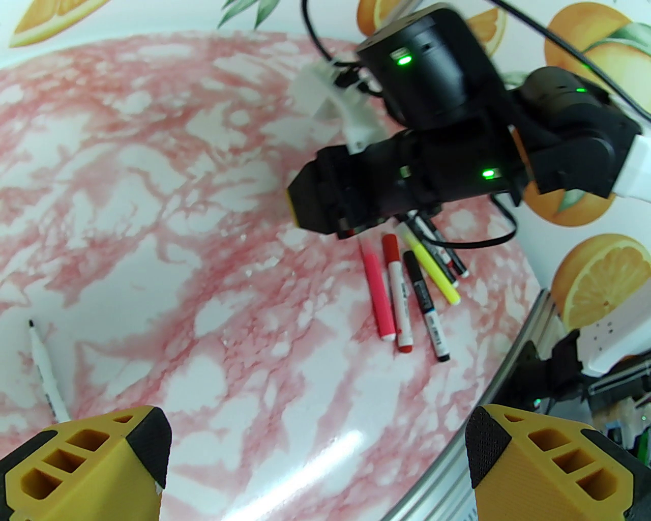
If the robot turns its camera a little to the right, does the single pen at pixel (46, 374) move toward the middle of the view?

No

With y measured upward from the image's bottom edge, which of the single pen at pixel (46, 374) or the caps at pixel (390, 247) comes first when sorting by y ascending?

The single pen

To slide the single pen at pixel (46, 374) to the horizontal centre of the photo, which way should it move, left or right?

Right

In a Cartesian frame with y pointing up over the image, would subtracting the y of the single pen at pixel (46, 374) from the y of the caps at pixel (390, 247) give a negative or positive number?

Positive

